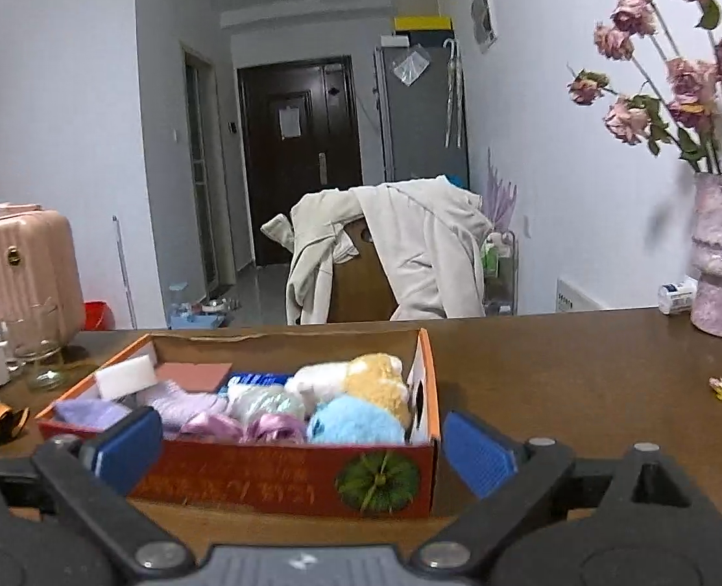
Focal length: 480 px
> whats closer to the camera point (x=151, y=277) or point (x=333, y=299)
point (x=333, y=299)
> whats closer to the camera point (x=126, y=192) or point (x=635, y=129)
point (x=635, y=129)
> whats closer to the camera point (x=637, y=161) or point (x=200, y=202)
point (x=637, y=161)
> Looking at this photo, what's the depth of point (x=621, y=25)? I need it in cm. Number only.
51
